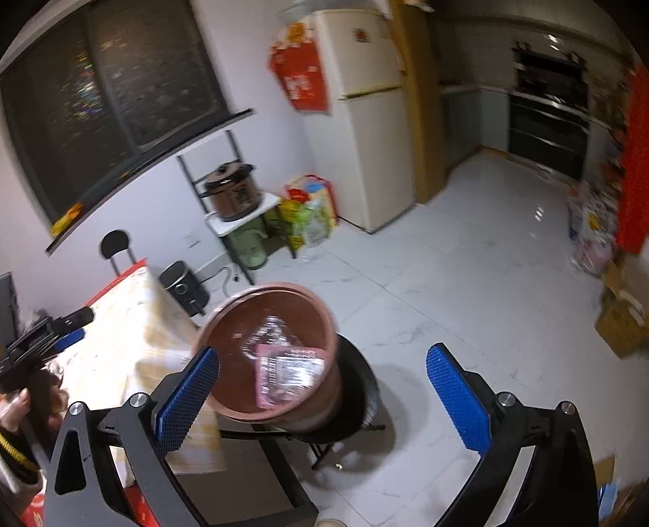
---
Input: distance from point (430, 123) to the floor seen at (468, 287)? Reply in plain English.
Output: A straight line from point (430, 123) to the floor seen at (468, 287) would be 106.2 centimeters long.
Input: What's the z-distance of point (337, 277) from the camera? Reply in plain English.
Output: The camera is separated from point (337, 277) by 142.5 centimeters.
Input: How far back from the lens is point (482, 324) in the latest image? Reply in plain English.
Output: Point (482, 324) in the latest image lies at roughly 99.4 centimeters from the camera.
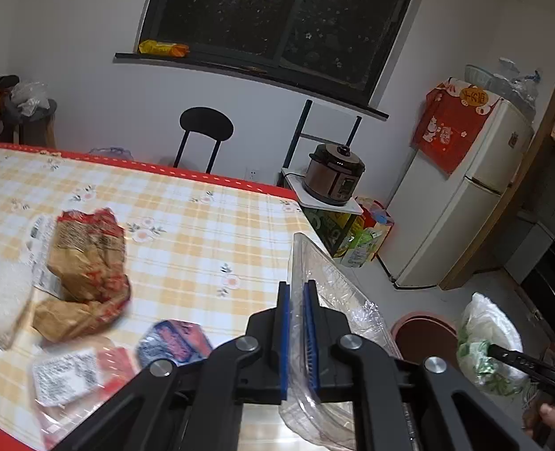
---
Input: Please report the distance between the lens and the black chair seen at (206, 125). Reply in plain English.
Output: The camera is separated from the black chair seen at (206, 125) by 102.0 centimeters.
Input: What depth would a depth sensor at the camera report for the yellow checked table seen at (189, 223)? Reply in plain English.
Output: From where the picture was taken, the yellow checked table seen at (189, 223) is about 49.2 centimeters away.
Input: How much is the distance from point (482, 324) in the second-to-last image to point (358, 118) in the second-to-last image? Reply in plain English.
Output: Point (358, 118) in the second-to-last image lies at a distance from point (482, 324) in the second-to-last image of about 115.6 centimeters.
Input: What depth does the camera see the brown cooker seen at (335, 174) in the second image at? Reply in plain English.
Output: The depth of the brown cooker seen at (335, 174) in the second image is 125.6 centimeters.
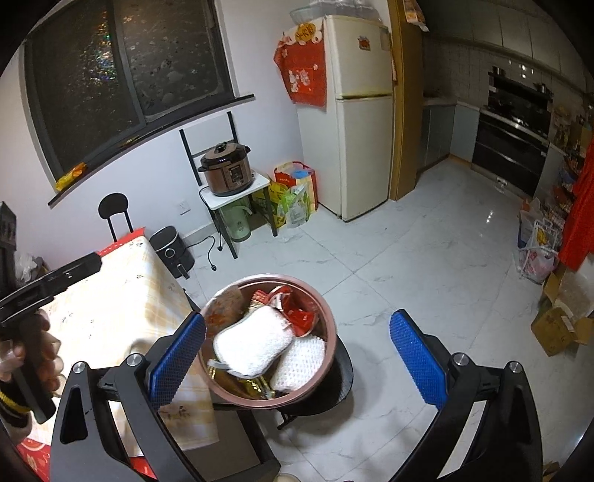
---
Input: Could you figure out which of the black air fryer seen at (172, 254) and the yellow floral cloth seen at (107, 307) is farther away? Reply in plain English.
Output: Comparing the yellow floral cloth seen at (107, 307) and the black air fryer seen at (172, 254), the more distant object is the black air fryer.
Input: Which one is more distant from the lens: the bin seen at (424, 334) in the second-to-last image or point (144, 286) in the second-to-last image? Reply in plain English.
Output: Depth comparison of the bin seen at (424, 334) in the second-to-last image and point (144, 286) in the second-to-last image: the farther is the bin seen at (424, 334) in the second-to-last image.
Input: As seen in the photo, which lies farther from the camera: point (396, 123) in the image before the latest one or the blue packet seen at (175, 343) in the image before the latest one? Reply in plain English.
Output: Seen from the camera, of point (396, 123) in the image before the latest one and the blue packet seen at (175, 343) in the image before the latest one the further one is point (396, 123) in the image before the latest one.
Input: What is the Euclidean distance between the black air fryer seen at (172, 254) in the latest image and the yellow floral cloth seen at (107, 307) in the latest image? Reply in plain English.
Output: The distance separating the black air fryer seen at (172, 254) in the latest image and the yellow floral cloth seen at (107, 307) in the latest image is roughly 100.0 centimeters.
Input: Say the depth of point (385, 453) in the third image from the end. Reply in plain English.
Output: Measured from the camera, point (385, 453) in the third image from the end is 72.1 centimeters away.
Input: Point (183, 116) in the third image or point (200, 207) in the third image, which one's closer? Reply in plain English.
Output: Of the two, point (200, 207) in the third image and point (183, 116) in the third image, the one nearest the camera is point (183, 116) in the third image.
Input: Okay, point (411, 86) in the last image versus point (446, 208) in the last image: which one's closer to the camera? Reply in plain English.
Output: Depth-wise, of point (411, 86) in the last image and point (446, 208) in the last image, the nearer is point (411, 86) in the last image.
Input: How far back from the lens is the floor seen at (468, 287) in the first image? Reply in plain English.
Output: The estimated depth of the floor seen at (468, 287) in the first image from the camera is 115.7 centimeters.
